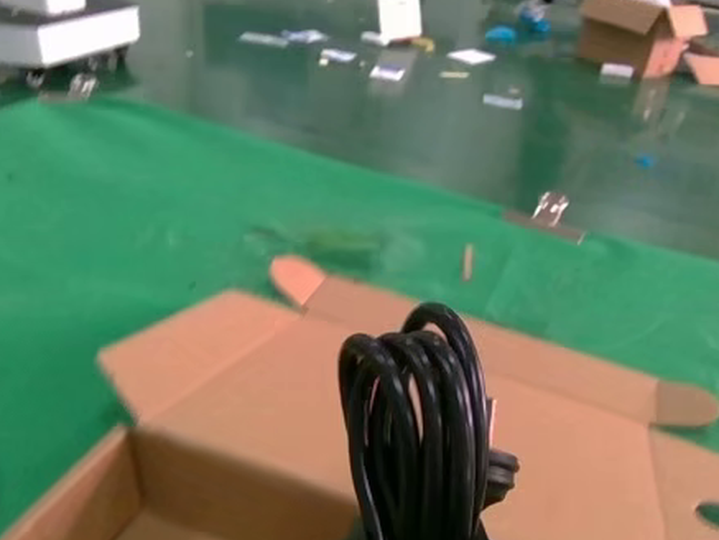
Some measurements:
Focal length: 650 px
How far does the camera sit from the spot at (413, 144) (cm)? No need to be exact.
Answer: 283 centimeters
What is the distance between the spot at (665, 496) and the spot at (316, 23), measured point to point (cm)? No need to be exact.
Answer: 436 centimeters
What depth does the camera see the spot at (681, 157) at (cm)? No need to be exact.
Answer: 307 centimeters
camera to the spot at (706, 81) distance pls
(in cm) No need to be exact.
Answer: 398 centimeters
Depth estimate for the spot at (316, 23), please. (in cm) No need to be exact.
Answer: 429 centimeters
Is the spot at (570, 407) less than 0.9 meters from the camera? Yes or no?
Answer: Yes
